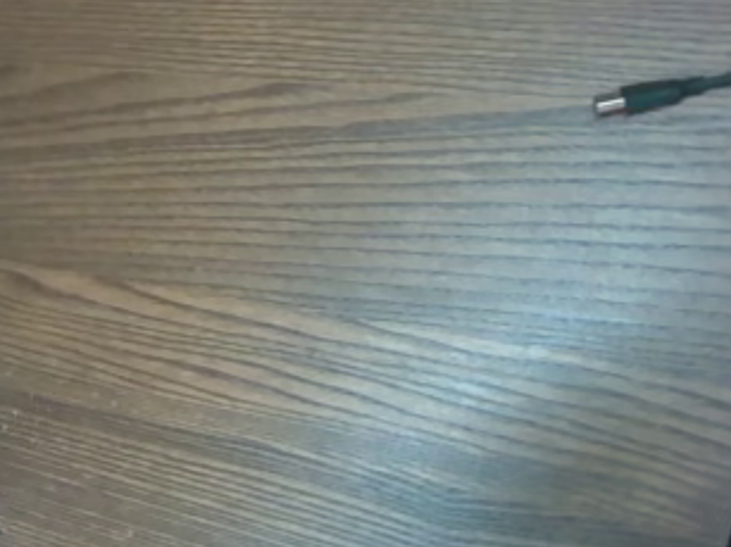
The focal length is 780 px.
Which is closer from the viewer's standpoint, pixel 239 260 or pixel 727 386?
pixel 727 386

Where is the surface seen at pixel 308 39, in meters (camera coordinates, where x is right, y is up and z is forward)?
(-0.031, 0.127, 0.415)

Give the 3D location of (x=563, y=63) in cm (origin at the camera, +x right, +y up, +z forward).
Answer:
(9.7, 10.4, 37.9)

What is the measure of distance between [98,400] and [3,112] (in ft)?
0.61

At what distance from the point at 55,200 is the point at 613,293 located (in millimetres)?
311

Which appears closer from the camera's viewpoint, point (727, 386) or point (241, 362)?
point (727, 386)

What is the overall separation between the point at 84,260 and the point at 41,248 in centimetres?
3.0

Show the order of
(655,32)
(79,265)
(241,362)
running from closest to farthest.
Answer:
(655,32), (241,362), (79,265)

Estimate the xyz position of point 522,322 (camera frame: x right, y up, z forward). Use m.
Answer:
(0.075, -0.023, 0.371)

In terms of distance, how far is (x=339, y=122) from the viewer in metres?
0.41

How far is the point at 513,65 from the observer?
1.264ft

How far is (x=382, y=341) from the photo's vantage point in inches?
15.27

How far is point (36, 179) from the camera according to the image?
0.45 meters

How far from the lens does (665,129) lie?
0.36 metres

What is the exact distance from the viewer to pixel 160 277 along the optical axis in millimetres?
423

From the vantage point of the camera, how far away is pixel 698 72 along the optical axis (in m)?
0.36

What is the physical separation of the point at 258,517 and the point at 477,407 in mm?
126

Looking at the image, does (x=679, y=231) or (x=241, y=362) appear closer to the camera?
(x=679, y=231)

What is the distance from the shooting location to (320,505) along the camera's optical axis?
388 millimetres

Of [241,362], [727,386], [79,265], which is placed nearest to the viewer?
[727,386]

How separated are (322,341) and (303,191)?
79 millimetres

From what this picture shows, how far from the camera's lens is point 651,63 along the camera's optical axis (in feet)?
1.21

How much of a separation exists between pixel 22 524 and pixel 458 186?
0.30 metres
